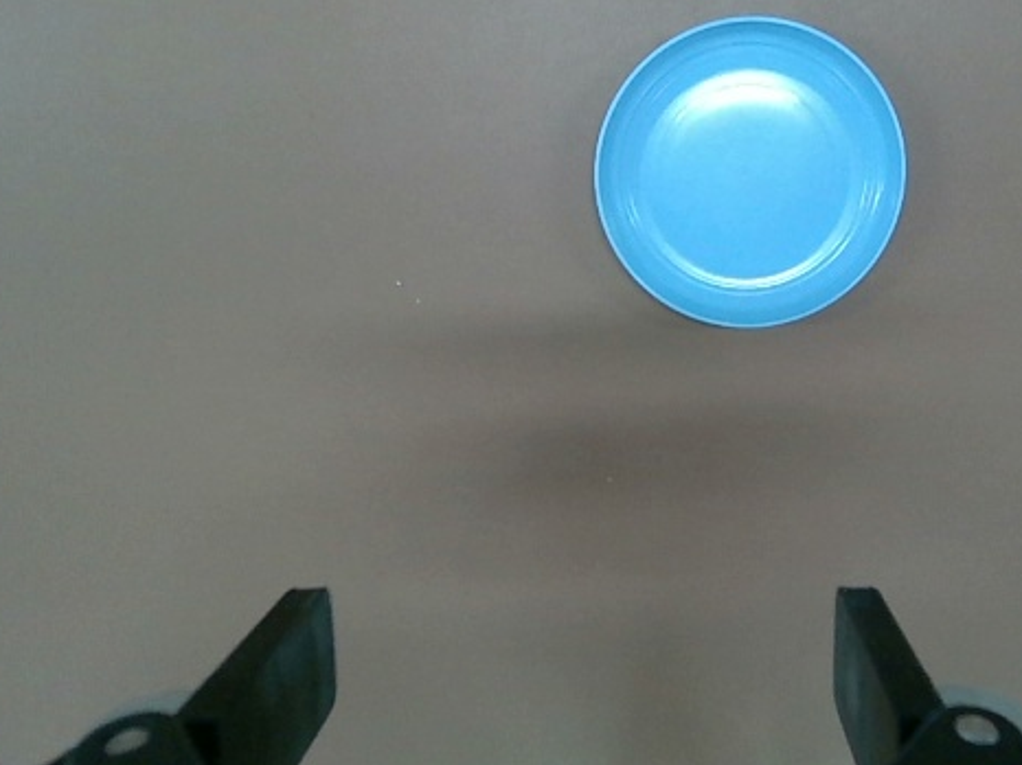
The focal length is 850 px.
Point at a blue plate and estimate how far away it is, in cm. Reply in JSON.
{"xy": [753, 154], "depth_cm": 55.6}
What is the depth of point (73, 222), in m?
0.58
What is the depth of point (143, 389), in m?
0.60
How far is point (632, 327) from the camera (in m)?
0.58
